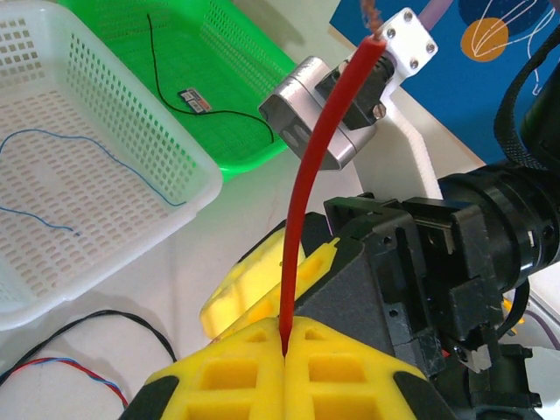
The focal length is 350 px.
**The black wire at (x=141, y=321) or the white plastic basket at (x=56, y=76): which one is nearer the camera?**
It looks like the black wire is nearer.

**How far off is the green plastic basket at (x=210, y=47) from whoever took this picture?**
It's roughly 63.9 centimetres from the lens.

